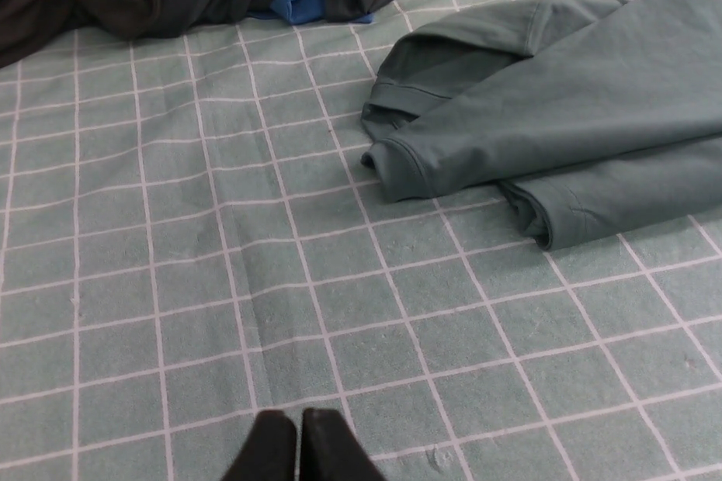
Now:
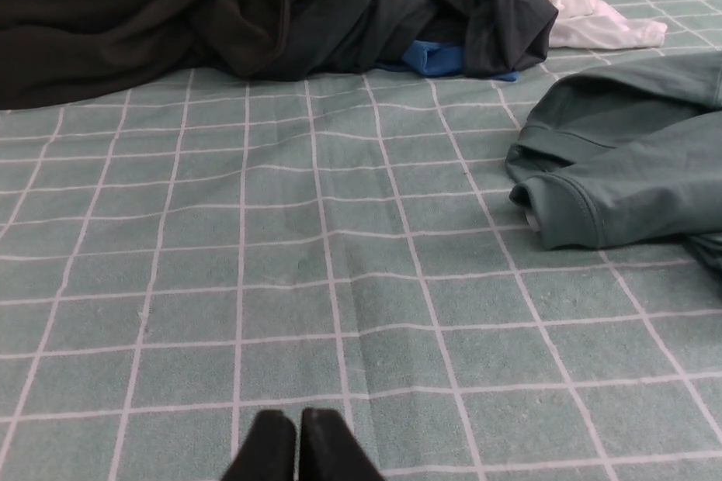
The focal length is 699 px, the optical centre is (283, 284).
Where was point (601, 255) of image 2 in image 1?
[434, 202]
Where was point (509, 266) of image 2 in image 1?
[364, 220]
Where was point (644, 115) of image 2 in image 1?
[471, 65]
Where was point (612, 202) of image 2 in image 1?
[436, 163]
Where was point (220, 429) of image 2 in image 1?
[151, 391]
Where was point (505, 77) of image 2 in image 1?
[362, 20]
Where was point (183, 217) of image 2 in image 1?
[93, 201]
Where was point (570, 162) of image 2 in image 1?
[413, 115]
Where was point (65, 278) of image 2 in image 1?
[1, 273]
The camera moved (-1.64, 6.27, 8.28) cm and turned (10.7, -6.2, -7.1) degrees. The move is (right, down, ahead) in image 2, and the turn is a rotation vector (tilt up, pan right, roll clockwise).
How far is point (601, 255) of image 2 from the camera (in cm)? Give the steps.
In image 1: (434, 202)
Lens distortion: small
Corrected for the turn = (434, 202) rotated by (-10.7, 6.2, 7.1) degrees = (516, 357)
Parallax in y = 357 − 255 = 102 px
Pixels from centre = 357 − 284 = 73 px
Depth = (focal length × move down − pixels from centre × move ahead) ÷ parallax = (699 × 6.27 − 73 × 8.28) ÷ 102 = (4382.73 − 604.44) ÷ 102 = 3778.29 ÷ 102 = 37.0 cm
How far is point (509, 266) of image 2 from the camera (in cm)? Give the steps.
In image 1: (364, 220)
Lens distortion: small
Corrected for the turn = (364, 220) rotated by (-10.7, 6.2, 7.1) degrees = (441, 366)
Parallax in y = 366 − 266 = 100 px
Pixels from centre = 366 − 284 = 82 px
Depth = (focal length × move down − pixels from centre × move ahead) ÷ parallax = (699 × 6.27 − 82 × 8.28) ÷ 100 = (4382.73 − 678.96) ÷ 100 = 3703.77 ÷ 100 = 37.0 cm
